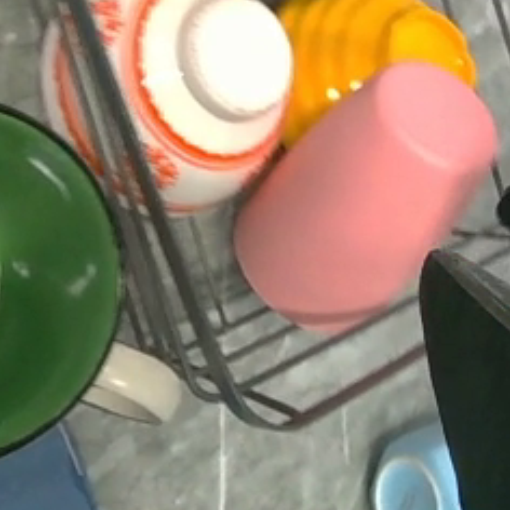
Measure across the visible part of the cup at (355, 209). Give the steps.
Real size ≈ 12.0 cm
Opposite edges: (272, 307), (463, 84)
Apparent size = √((463 - 272)² + (307 - 84)²) = 294 px
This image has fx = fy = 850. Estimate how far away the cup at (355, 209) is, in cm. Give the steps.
Distance = focal length × real size / apparent size = 850 × 12.0 / 294 = 34.7 cm
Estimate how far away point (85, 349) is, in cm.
25.6
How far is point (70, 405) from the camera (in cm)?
24.1
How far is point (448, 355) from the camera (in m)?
0.131
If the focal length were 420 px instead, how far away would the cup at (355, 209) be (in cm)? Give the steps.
Distance = focal length × real size / apparent size = 420 × 12.0 / 294 = 17.1 cm
